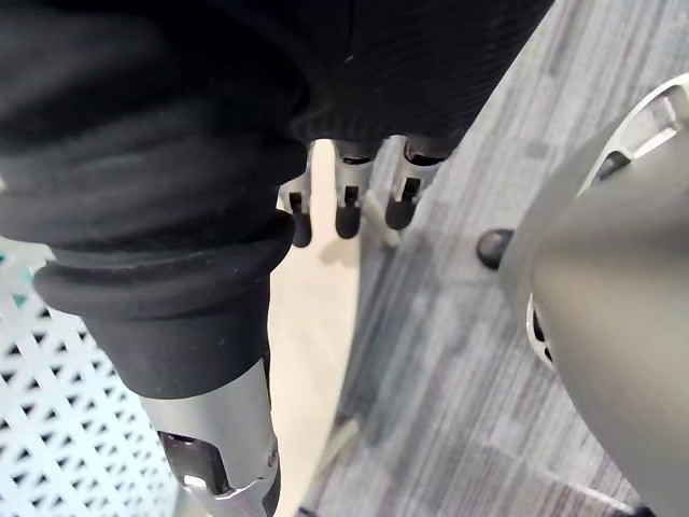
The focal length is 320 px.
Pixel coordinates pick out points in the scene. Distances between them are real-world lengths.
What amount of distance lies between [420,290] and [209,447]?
21.06 inches

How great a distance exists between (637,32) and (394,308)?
581mm

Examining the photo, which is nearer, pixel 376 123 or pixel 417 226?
pixel 376 123

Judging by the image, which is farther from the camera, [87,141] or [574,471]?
[574,471]

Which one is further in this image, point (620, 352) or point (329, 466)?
point (329, 466)

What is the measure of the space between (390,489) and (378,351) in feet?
0.78

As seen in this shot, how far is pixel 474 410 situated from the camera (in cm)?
53.5

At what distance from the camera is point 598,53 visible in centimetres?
50.7

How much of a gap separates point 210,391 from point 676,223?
18.8 cm

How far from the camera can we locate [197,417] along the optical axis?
0.06 metres

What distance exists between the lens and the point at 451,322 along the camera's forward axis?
55.2cm

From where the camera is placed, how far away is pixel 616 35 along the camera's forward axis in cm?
50.0

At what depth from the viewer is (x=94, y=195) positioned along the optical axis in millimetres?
41

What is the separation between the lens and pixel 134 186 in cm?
4.1

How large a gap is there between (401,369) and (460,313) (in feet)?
0.47

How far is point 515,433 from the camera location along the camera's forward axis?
515 millimetres

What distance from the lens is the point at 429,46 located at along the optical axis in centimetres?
5.2

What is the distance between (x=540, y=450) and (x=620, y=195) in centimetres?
49.7

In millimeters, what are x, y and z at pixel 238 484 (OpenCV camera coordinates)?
(-22, 49, 75)

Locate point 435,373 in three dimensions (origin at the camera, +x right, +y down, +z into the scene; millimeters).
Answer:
(173, 176, 557)

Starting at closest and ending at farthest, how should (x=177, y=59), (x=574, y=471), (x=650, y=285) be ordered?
(x=177, y=59)
(x=650, y=285)
(x=574, y=471)

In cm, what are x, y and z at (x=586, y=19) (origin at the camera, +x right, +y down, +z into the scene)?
(40.9, -40.7, 51.6)

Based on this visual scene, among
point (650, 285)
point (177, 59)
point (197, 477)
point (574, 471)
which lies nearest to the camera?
point (177, 59)
